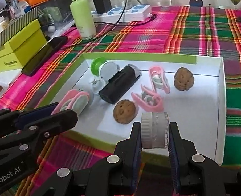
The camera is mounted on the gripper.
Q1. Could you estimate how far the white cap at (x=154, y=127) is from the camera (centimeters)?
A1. 10.3cm

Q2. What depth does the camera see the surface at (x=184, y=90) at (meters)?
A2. 0.208m

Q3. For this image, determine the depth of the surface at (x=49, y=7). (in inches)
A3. 20.9in

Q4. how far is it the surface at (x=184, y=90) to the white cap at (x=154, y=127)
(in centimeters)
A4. 12.6cm

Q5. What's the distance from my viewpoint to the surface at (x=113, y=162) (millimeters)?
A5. 80mm

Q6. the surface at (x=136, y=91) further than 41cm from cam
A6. No

